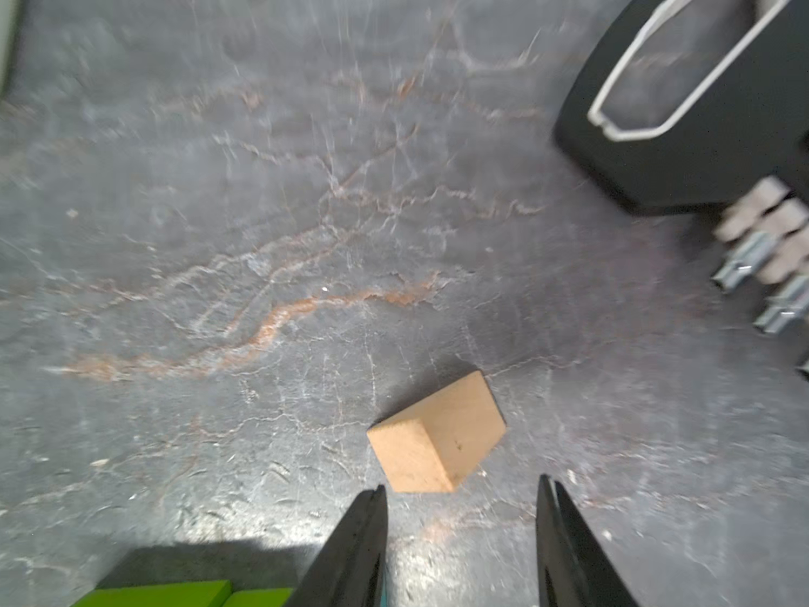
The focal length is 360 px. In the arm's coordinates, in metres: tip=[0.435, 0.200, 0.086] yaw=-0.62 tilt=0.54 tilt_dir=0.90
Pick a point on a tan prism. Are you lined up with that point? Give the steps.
Tan prism: pixel (439, 434)
Spot straight below the gripper: (462, 471)
Error right in the image: about -0.009 m
Error up in the image: about 0.012 m
Image right, in the arm's axes = (cos(yaw), sin(yaw)) = (cos(-0.62), sin(-0.62)) = (0.814, -0.581)
Image up, in the arm's axes = (-sin(yaw), cos(yaw)) = (0.581, 0.814)
Move = error right * image right + error up * image up = -0.009 * (0.814, -0.581) + 0.012 * (0.581, 0.814) = (0.000, 0.015) m
New position = tip + move = (0.435, 0.200) + (0.000, 0.015) = (0.435, 0.215) m
Distance to move = sqrt(0.000^2 + 0.015^2) = 0.015 m
Lined up (within 0.02 m)? 0.015 < 0.02, so yes
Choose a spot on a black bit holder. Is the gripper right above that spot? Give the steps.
Black bit holder: pixel (725, 112)
Spot straight below the gripper: (462, 471)
Error right in the image: about 0.107 m
Error up in the image: about 0.133 m
Image right, in the arm's axes = (cos(yaw), sin(yaw)) = (cos(-0.62), sin(-0.62)) = (0.814, -0.581)
Image up, in the arm's axes = (-sin(yaw), cos(yaw)) = (0.581, 0.814)
Move = error right * image right + error up * image up = 0.107 * (0.814, -0.581) + 0.133 * (0.581, 0.814) = (0.164, 0.046) m
New position = tip + move = (0.435, 0.200) + (0.164, 0.046) = (0.599, 0.246) m
Distance to move = sqrt(0.164^2 + 0.046^2) = 0.170 m
Lined up (within 0.02 m)? 0.170 >= 0.02, so no
